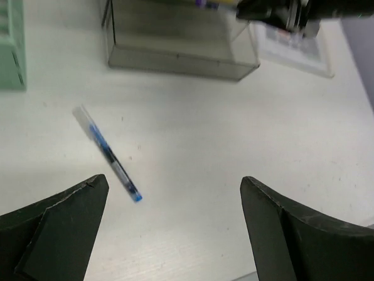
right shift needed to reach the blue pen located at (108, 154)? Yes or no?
No
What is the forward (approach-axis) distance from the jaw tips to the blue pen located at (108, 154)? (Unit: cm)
10.4
